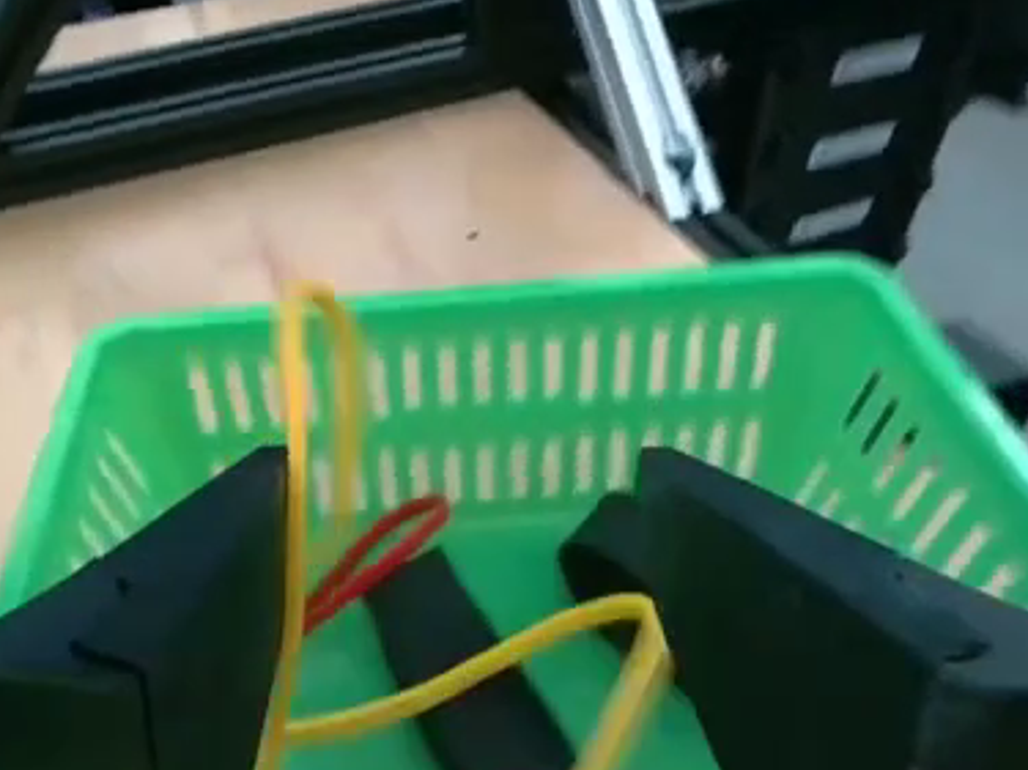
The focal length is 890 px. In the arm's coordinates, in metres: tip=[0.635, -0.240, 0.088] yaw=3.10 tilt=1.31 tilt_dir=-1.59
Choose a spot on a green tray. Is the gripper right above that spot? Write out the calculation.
Green tray: pixel (771, 365)
Going straight down, the gripper lands at: (480, 765)
Error right in the picture ~ 0.064 m
Error up in the picture ~ 0.061 m
Picture right, in the arm's axes = (cos(yaw), sin(yaw)) = (cos(3.10), sin(3.10)) = (-0.999, 0.042)
Picture up, in the arm's axes = (-sin(yaw), cos(yaw)) = (-0.042, -0.999)
Move = error right * picture right + error up * picture up = 0.064 * (-0.999, 0.042) + 0.061 * (-0.042, -0.999) = (-0.066, -0.058) m
New position = tip + move = (0.635, -0.240) + (-0.066, -0.058) = (0.569, -0.298) m
Length of the move = sqrt((-0.066)**2 + (-0.058)**2) = 0.088 m
Lined up (within 0.02 m)? 0.088 >= 0.02, so no
